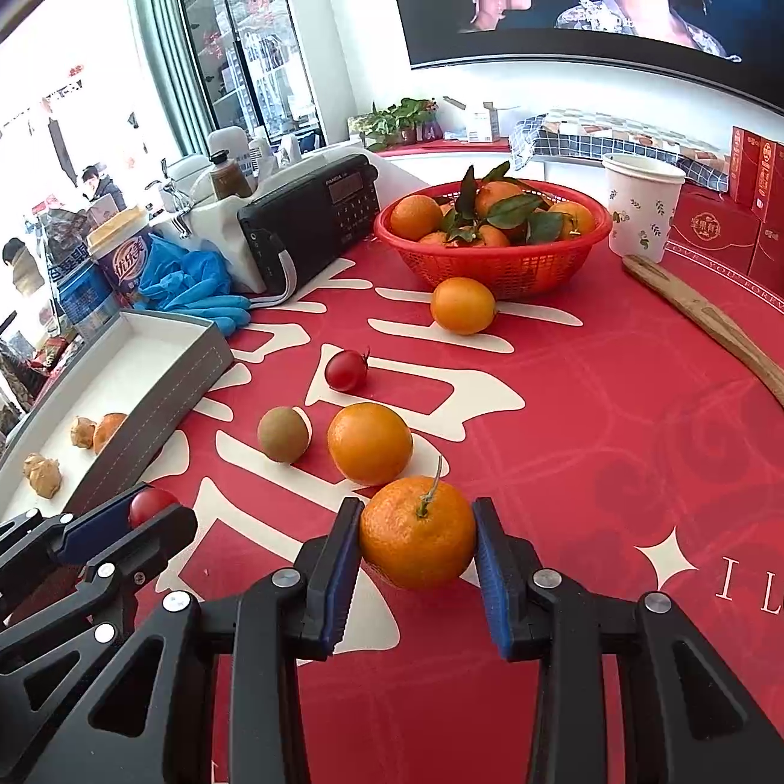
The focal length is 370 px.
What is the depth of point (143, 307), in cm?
29.1
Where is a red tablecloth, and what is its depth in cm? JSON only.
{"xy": [625, 423], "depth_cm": 15.7}
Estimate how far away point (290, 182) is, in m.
0.262
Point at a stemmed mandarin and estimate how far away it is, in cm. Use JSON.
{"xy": [417, 532], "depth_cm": 9.5}
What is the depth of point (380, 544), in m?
0.098
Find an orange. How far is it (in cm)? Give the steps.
Location: (370, 444)
Opposite edges: (334, 416), (403, 470)
Span in the image = sqrt((403 - 334)^2 + (470 - 416)^2) = 88 px
True span: about 3.5 cm
Distance from the camera = focal length * true span / span in the image = 370 * 3.5 / 88 = 14.7 cm
